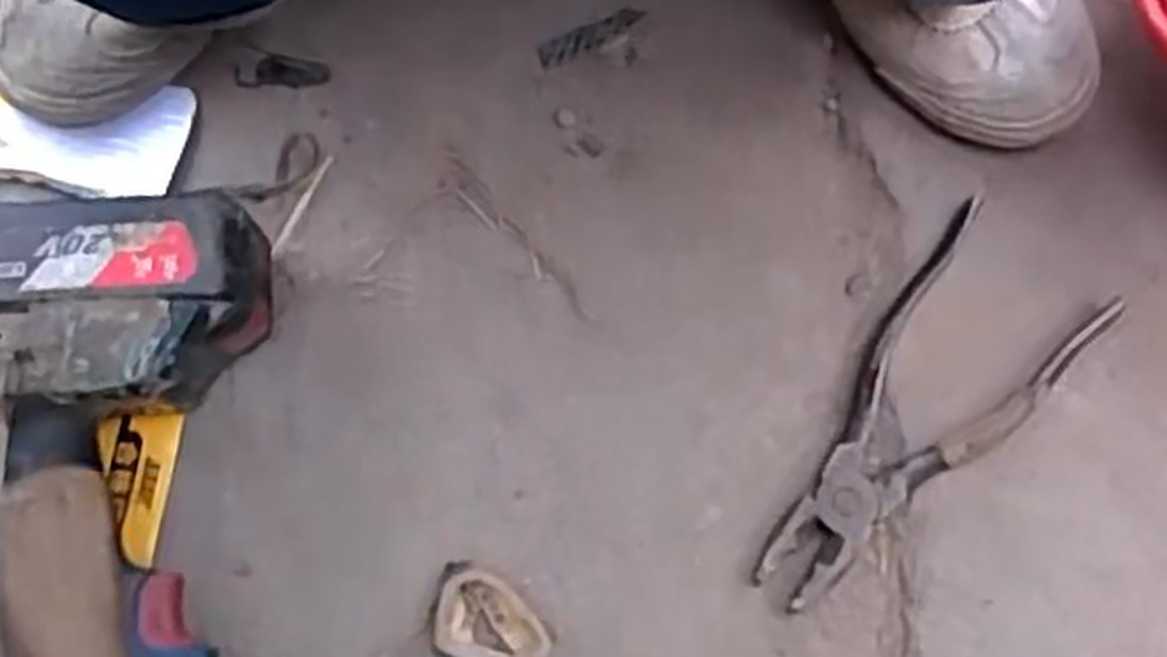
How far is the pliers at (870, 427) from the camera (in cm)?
52.5
